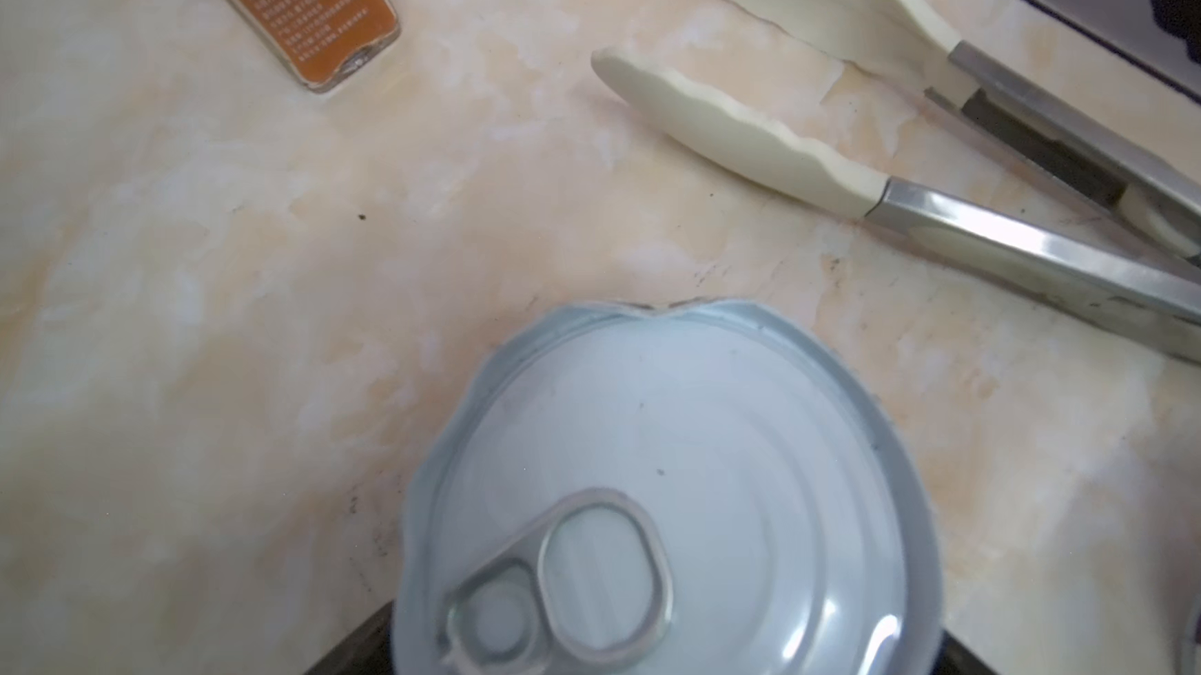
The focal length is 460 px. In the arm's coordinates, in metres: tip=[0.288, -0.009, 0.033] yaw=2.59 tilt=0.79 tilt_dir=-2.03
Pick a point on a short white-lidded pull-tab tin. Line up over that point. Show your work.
Short white-lidded pull-tab tin: pixel (666, 506)
Spot straight below the gripper: (637, 618)
Gap right in the image ~ 0.008 m
Gap up in the image ~ 0.020 m
Image right, in the arm's axes = (cos(yaw), sin(yaw)) = (cos(2.59), sin(2.59)) = (-0.852, 0.524)
Image up, in the arm's axes = (-sin(yaw), cos(yaw)) = (-0.524, -0.852)
Move = gap right * image right + gap up * image up = 0.008 * (-0.852, 0.524) + 0.020 * (-0.524, -0.852) = (-0.017, -0.013) m
Goal = tip + move = (0.288, -0.009) + (-0.017, -0.013) = (0.271, -0.022) m
Length of the move = sqrt((-0.017)**2 + (-0.013)**2) = 0.021 m
Lined up before moving (within 0.02 m)? 0.021 >= 0.02, so no
